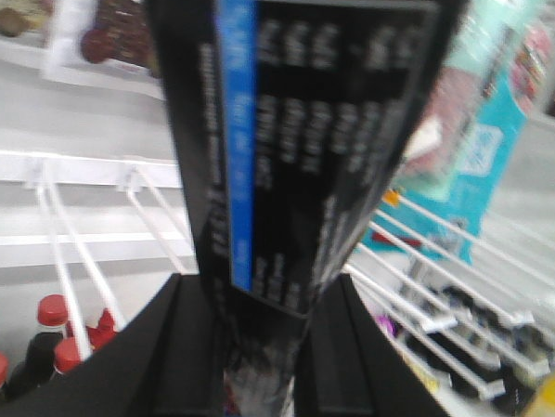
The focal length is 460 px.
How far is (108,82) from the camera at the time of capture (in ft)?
1.209

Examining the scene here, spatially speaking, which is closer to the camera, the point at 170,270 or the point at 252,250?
the point at 252,250

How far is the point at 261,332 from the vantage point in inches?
3.34

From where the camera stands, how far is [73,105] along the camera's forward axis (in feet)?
1.472

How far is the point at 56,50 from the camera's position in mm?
339

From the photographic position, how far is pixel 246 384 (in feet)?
0.348

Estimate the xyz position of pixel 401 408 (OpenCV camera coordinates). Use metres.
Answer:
(0.019, 0.031, 0.074)

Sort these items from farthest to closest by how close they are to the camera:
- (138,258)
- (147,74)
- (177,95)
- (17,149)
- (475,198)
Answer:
(475,198) > (138,258) > (17,149) > (147,74) > (177,95)

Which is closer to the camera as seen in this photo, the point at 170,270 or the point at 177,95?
the point at 177,95

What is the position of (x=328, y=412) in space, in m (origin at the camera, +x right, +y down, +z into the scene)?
(0.008, 0.033, 0.077)

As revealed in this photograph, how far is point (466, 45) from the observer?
0.271 meters

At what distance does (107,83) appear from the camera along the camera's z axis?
0.368 meters

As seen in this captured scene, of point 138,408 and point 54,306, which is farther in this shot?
point 54,306

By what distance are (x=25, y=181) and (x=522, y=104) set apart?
63.7 centimetres

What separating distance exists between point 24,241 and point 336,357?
18.29 inches

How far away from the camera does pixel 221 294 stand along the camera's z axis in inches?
3.19

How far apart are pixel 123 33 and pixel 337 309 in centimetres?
32.2

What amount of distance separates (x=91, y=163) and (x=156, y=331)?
0.421 m

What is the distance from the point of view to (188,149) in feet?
0.213

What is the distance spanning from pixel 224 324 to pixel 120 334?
0.064ft

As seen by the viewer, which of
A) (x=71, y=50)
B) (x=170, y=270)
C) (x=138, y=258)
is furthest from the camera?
(x=170, y=270)

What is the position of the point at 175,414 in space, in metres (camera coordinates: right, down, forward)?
(-0.017, 0.034, 0.077)
